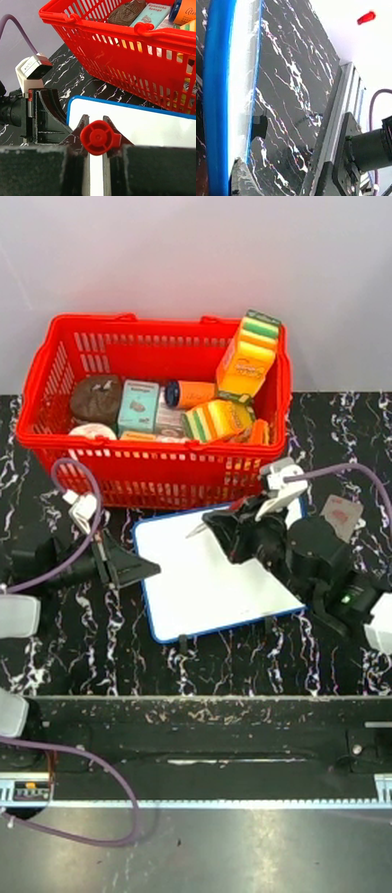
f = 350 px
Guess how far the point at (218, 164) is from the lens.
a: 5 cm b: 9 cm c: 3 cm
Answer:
b
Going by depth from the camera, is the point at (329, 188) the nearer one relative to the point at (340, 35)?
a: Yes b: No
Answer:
a
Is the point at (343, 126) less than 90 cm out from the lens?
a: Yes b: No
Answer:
a
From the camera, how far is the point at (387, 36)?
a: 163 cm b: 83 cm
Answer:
b
